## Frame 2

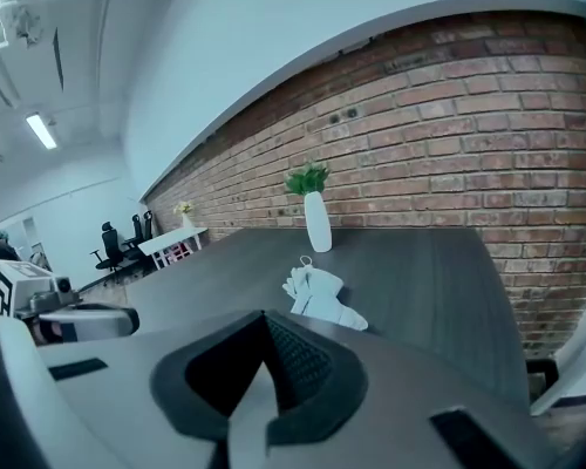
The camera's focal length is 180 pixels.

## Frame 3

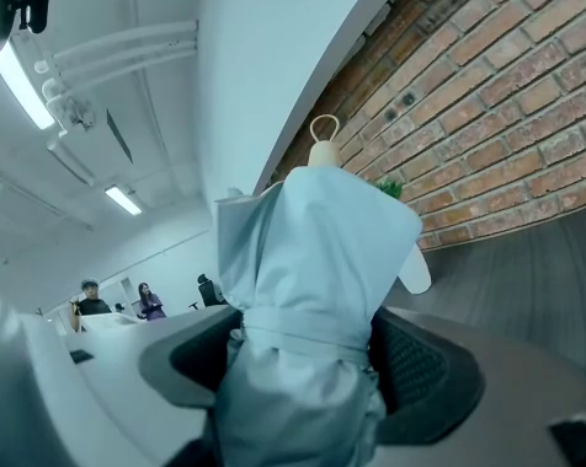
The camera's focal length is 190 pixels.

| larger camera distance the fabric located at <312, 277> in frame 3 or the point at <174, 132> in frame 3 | the point at <174, 132> in frame 3 |
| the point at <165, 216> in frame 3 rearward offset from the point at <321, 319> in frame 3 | 4012 mm |
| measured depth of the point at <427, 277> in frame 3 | 381 mm |
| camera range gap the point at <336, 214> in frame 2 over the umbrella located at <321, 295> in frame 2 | 466 mm |
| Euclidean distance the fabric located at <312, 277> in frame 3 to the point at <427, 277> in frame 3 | 448 mm |
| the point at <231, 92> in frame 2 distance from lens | 644 mm |
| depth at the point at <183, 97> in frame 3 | 1743 mm |
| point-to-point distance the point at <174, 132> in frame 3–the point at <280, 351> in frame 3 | 3147 mm |
